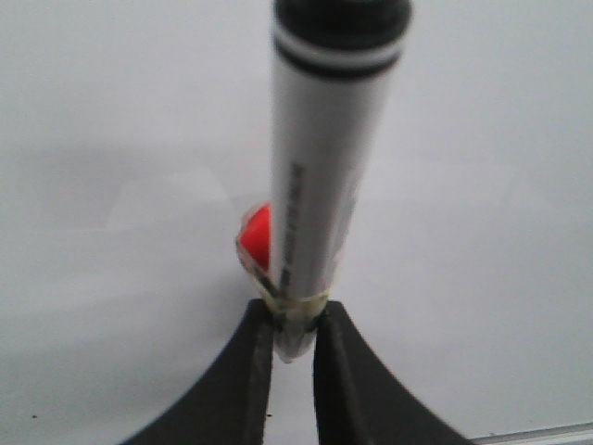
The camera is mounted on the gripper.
### Give the depth of the point at (157,366) relative to the camera.
The point at (157,366) sits 0.167 m from the camera.

### How far away from the viewer does the point at (333,412) sit?
From the viewpoint of this photo, the point at (333,412) is 0.085 m away.

### Measure the straight-line distance from the point at (510,298) to the point at (461,300).
A string stretched from the point at (510,298) to the point at (461,300) would measure 0.021 m.

### What's the depth to the point at (507,365)?
Seen from the camera, the point at (507,365) lies at a depth of 0.196 m.

### Let me know the depth of the point at (510,298).
Seen from the camera, the point at (510,298) lies at a depth of 0.179 m.

### Need to know if the point at (461,300) is further from the camera than the point at (4,77). Reply YES or NO.
YES.

### What's the z-distance of the point at (43,420) from the camera?
As far as I can tell, the point at (43,420) is 0.174 m from the camera.

